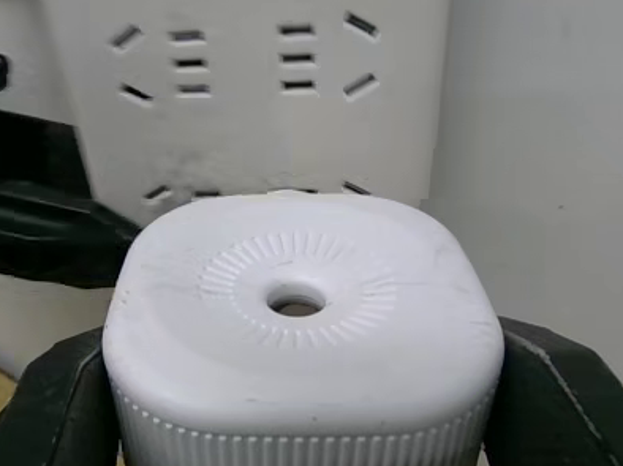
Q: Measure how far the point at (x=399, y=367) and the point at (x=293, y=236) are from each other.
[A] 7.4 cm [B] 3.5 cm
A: B
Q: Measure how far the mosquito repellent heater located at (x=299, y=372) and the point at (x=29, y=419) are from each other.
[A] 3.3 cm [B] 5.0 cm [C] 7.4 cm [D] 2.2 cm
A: A
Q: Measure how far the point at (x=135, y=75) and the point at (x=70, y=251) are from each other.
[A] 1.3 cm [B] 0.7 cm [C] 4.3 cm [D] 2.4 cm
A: C
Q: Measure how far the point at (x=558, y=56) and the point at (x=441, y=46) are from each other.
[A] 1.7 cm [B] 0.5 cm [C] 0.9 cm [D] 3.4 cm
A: D
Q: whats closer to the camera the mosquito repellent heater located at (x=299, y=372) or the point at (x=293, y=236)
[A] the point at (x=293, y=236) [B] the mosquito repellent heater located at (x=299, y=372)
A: B
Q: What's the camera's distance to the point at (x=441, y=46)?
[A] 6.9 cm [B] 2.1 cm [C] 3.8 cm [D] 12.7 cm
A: D
